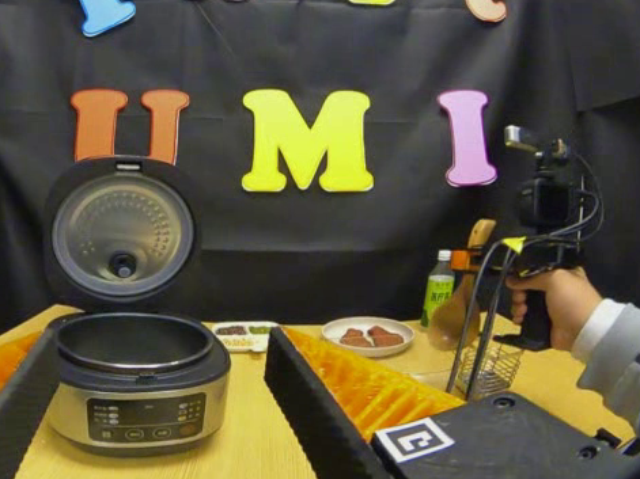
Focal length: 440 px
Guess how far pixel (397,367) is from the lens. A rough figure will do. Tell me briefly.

About 764 mm from the camera.

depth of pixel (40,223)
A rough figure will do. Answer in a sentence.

I'd say 938 mm.

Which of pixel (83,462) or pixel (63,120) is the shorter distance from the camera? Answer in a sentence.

Pixel (83,462) is nearer the lens.

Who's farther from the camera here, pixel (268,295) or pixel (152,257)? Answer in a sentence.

Pixel (268,295) is further away.

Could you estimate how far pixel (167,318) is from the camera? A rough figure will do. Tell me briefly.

About 572 mm from the camera.

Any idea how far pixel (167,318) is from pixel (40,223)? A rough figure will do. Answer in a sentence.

It comes to 638 mm.

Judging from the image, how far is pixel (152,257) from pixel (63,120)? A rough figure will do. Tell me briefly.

Best guess: 643 mm.

